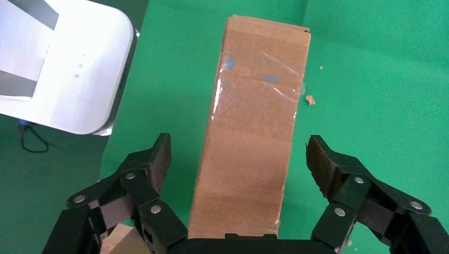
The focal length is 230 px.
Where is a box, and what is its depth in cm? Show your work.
Position in the image: (254, 133)
Endpoints: (207, 125), (292, 139)
Size in the image = sqrt((292 - 207)**2 + (139 - 125)**2) = 86 px
Physical size ~ 5.1 cm
Distance = focal length * physical size / size in the image = 230 * 5.1 / 86 = 13.6 cm
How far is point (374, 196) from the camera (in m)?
0.103
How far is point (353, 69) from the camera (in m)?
0.348
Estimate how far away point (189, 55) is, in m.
0.348
